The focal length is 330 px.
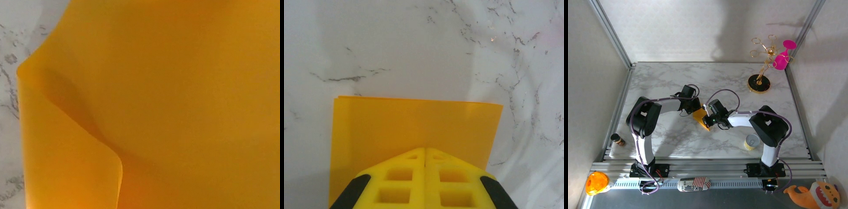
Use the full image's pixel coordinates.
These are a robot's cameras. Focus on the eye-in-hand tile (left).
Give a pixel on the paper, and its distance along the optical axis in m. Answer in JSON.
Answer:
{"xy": [220, 99], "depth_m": 0.098}

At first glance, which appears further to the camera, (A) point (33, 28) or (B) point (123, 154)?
(A) point (33, 28)

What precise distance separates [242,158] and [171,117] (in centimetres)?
2.3

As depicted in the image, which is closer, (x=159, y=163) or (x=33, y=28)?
(x=159, y=163)

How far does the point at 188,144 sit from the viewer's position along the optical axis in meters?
0.10

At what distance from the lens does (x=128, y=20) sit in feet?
0.36

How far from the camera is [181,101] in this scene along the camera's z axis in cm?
10.1

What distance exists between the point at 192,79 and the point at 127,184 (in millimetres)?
38

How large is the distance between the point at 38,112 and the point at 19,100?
1.2 centimetres

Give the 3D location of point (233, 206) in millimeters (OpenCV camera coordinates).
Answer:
(26, 28, 92)

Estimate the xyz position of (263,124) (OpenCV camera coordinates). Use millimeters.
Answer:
(34, 6, 94)

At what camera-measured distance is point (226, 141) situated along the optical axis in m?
0.10

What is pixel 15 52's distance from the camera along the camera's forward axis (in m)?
0.12

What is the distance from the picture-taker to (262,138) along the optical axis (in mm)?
93

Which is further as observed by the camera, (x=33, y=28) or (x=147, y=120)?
(x=33, y=28)

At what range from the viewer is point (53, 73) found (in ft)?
0.38

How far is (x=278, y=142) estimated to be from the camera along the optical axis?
9.2 cm

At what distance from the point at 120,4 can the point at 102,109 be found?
0.04m
